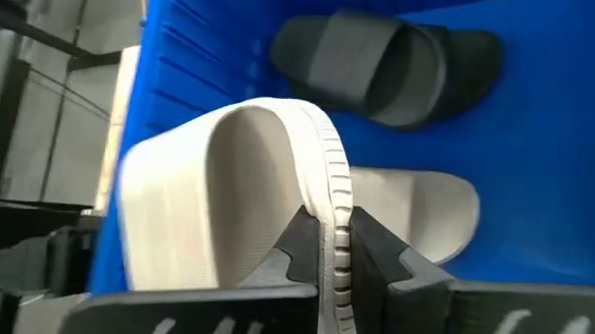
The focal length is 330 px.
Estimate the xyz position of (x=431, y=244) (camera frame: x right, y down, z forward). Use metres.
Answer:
(0.114, 0.066, 0.278)

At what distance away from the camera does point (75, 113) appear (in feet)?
7.381

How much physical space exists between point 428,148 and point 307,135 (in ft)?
0.768

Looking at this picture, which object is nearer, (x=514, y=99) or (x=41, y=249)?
(x=514, y=99)

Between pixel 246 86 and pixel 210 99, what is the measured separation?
0.164 ft

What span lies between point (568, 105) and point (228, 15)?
300 mm

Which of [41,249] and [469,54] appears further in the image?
[41,249]

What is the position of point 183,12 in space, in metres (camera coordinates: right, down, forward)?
(-0.092, -0.125, 0.266)

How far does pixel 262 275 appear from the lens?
0.063 metres

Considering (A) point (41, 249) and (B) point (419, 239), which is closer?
(B) point (419, 239)

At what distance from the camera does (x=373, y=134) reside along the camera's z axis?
33.1 centimetres

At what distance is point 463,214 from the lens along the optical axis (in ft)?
0.902

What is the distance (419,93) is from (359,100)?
2.00 inches

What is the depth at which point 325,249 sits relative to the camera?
0.242 feet

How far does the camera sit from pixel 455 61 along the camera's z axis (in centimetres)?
28.4

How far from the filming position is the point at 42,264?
15.57 inches

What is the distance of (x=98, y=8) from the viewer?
7.817 ft

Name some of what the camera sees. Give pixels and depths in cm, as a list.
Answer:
- black slide [388,63]: 28.8 cm
